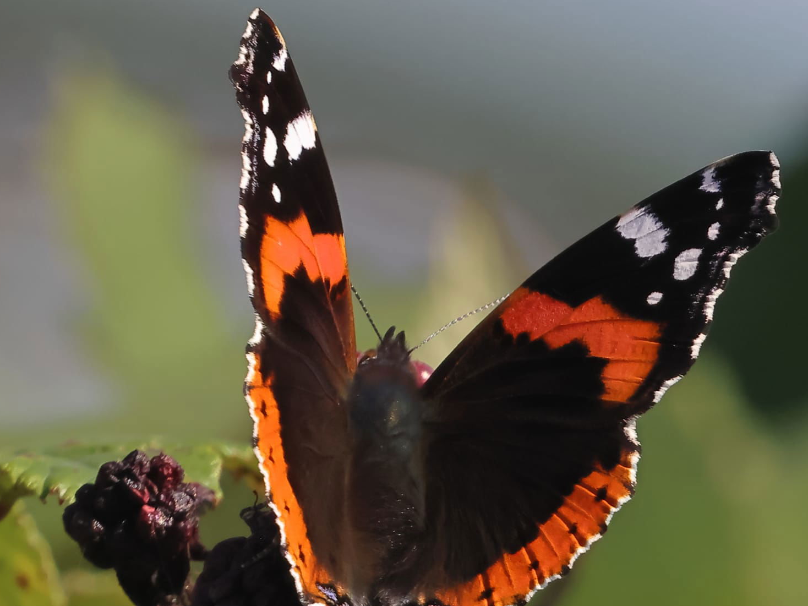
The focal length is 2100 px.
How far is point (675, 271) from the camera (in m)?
0.181
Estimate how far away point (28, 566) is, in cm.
21.6
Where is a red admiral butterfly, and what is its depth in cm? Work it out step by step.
Location: (490, 404)
Opposite edges: (258, 432), (772, 224)
Size in the image = sqrt((772 - 258)^2 + (432 - 224)^2) = 554 px
True size: about 4.9 cm
Distance = focal length * true size / size in the image = 2100 * 4.9 / 554 = 18.6 cm
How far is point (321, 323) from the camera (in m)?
0.188
